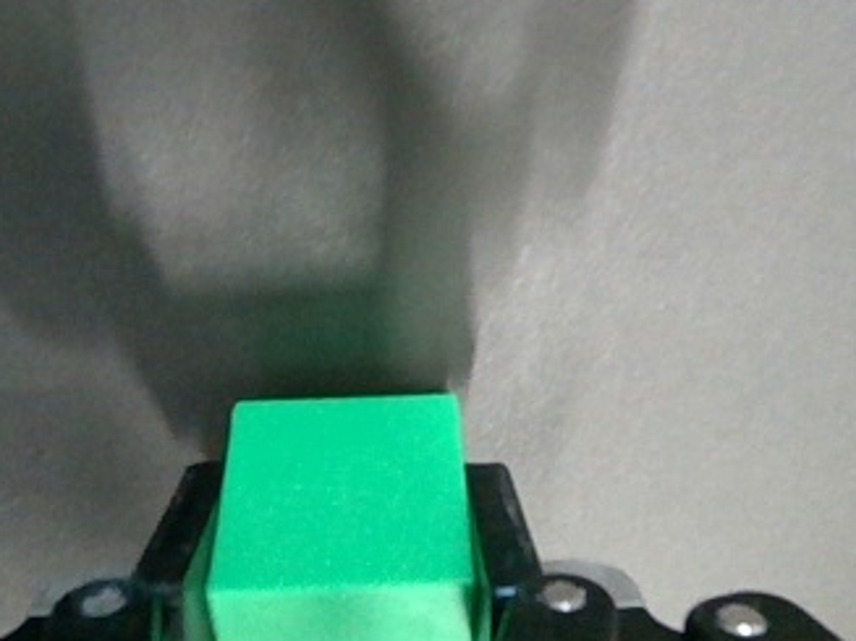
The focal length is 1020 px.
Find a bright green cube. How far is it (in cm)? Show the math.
Pixel: (341, 569)
Opposite edges: (209, 571), (471, 562)
Size in the image = √((471 - 209)² + (571 - 562)²) = 262 px
Actual size ≈ 3.3 cm
Depth = focal length × actual size / size in the image = 1020 × 3.3 / 262 = 12.8 cm
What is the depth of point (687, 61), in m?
0.139
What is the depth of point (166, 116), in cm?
13.6
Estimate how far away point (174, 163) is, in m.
0.140
